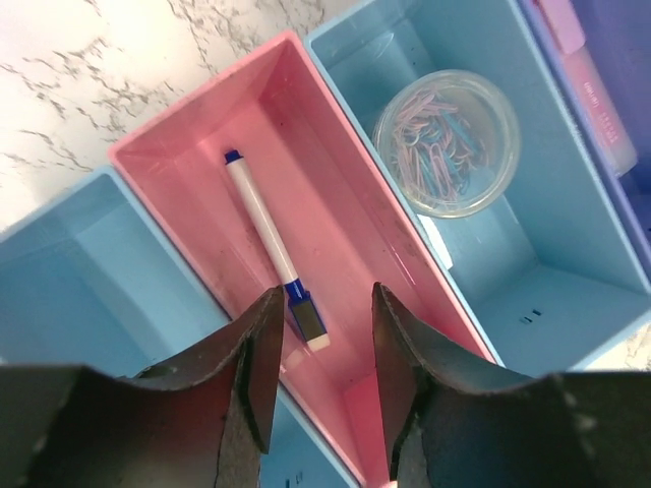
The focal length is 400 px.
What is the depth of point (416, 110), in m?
0.17
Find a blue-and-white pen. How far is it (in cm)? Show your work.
Pixel: (301, 305)
Edges: (232, 151), (321, 348)
Size in pixels = √((321 − 232)² + (348 − 151)²) = 216 px
Physical size ≈ 11.1 cm
Distance = focal length × physical size ÷ size in pixels = 400 × 11.1 ÷ 216 = 20.6 cm
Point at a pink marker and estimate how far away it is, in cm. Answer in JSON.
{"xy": [608, 136], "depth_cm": 21.3}
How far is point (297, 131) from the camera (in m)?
0.20
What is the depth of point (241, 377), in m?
0.08
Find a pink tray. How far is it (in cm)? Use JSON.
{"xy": [349, 236], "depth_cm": 21.5}
